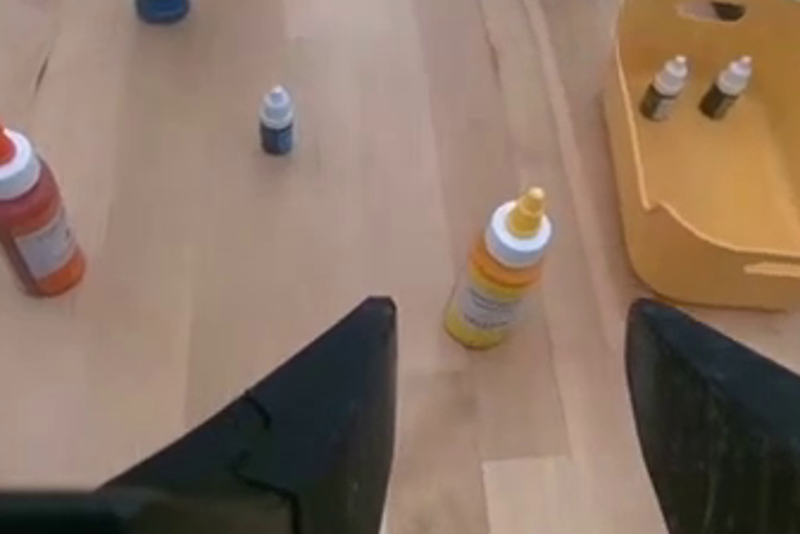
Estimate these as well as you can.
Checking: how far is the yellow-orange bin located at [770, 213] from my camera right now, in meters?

I'd estimate 0.491 m.

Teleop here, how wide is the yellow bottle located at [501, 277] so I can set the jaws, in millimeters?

33 mm, roughly.

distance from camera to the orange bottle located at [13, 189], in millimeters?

The camera is 321 mm from the orange bottle located at [13, 189].

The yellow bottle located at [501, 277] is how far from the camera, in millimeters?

352 mm from the camera.

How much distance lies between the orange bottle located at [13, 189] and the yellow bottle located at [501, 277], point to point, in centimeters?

Roughly 21.2 cm.

